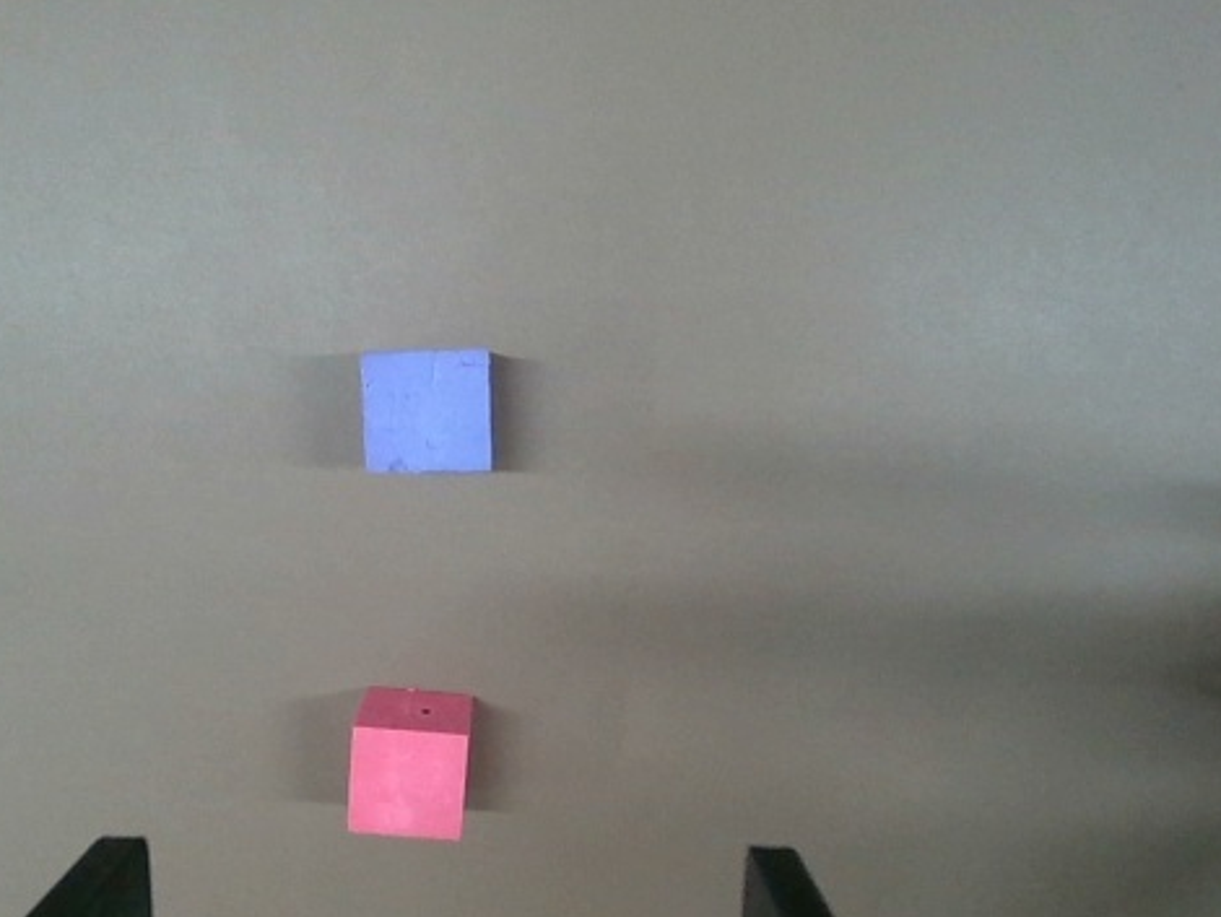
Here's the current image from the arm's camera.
1. Which half of the picture would contain the red-pink cube at <409, 770>, left or right, after a flip that keeps the top and bottom edges where they are?
Right
2. If the blue-purple cube at <427, 401> were slid straight up to the top edge of the photo, would it still be in the left half?
Yes
